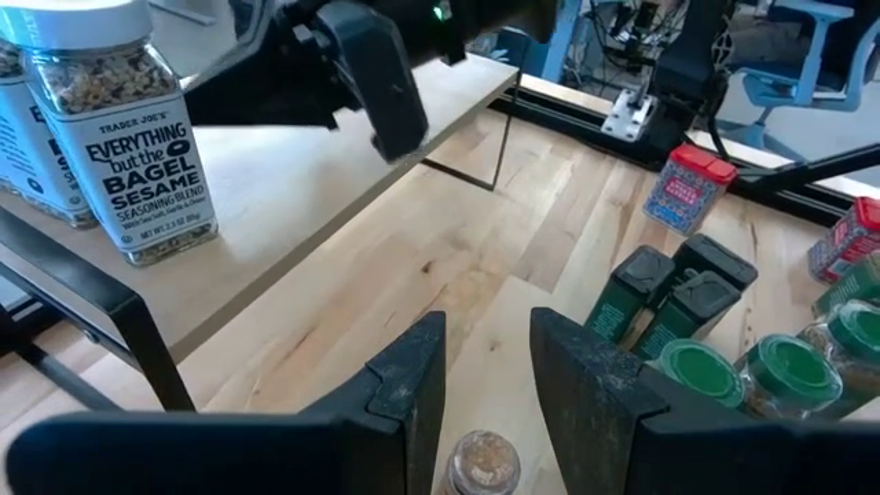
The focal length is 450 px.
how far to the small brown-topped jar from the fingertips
Close to 0.166 m.
